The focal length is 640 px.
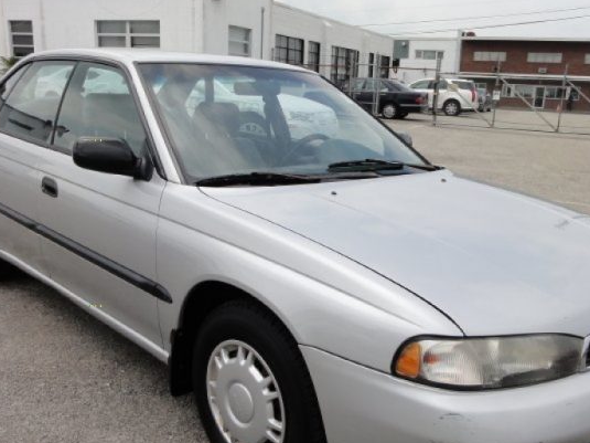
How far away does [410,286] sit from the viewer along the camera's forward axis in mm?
1952

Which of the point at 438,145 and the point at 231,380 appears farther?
the point at 438,145

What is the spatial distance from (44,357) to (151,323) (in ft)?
3.31

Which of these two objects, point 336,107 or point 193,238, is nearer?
point 193,238

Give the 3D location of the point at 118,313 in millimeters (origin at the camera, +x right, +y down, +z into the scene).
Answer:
(-829, 432, 3020)

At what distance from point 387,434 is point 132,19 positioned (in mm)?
20437

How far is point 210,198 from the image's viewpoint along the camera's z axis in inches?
99.9

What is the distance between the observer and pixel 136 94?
302 cm

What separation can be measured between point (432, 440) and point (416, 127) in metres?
19.5

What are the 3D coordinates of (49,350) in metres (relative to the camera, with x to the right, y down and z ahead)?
(-1.34, 0.71, 3.51)

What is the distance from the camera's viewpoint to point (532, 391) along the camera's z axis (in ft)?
6.10

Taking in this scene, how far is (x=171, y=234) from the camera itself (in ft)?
8.49

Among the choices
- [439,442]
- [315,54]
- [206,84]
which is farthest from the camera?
[315,54]

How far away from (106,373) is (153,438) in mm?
680

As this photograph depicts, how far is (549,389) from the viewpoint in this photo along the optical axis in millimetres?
1879

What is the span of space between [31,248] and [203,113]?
1429 mm

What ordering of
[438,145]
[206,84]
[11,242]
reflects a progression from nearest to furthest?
[206,84] < [11,242] < [438,145]

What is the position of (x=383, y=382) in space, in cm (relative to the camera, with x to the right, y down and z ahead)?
(26, 48, 187)

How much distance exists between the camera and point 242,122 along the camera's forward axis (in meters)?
3.09

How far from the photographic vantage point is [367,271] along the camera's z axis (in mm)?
2006

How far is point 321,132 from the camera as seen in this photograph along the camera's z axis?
3379 millimetres

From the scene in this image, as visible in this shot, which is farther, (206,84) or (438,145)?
(438,145)

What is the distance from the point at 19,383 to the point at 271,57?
70.4ft
